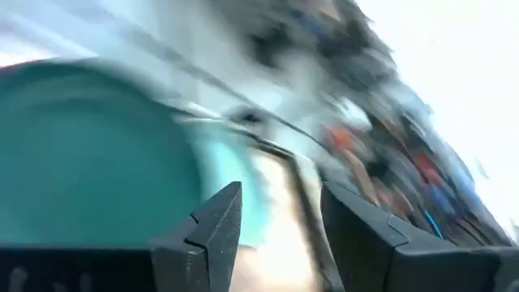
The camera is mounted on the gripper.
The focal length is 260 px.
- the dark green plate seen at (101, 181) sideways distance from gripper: 167 millimeters left
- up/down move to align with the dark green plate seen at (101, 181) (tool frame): 63 millimeters down
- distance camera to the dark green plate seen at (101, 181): 256 millimeters
